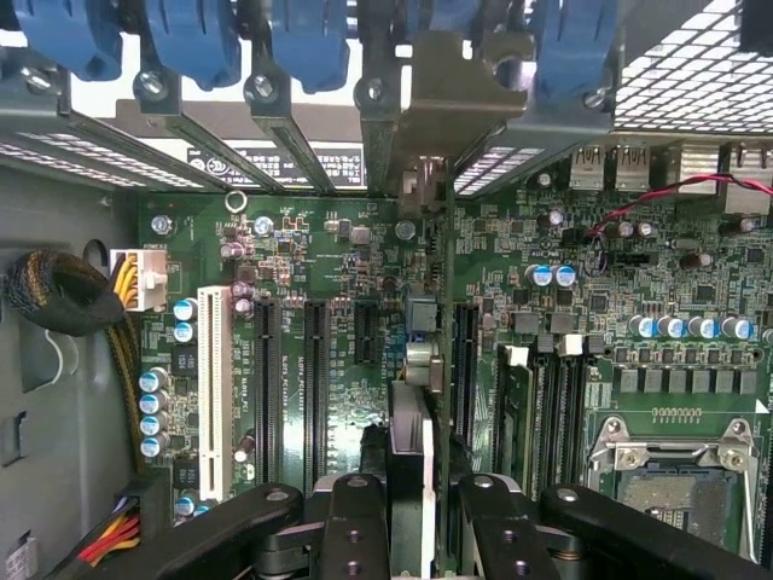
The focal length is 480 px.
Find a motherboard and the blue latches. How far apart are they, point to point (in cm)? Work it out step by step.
Motherboard: at (315, 242), depth ≈ 19.8 cm
Blue latches: at (307, 41), depth ≈ 7.5 cm
Difference in the image plane ≈ 2.4 cm
Depth difference = 19.8 - 7.5 = 12.3 cm
Straight-line distance = √(difference in the image plane² + depth difference²) = √(2.4² + 12.3²) = 12.5 cm
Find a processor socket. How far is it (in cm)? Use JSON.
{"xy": [664, 464], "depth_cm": 20.6}
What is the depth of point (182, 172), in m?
0.15
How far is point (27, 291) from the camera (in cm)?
13.3
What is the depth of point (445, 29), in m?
0.08
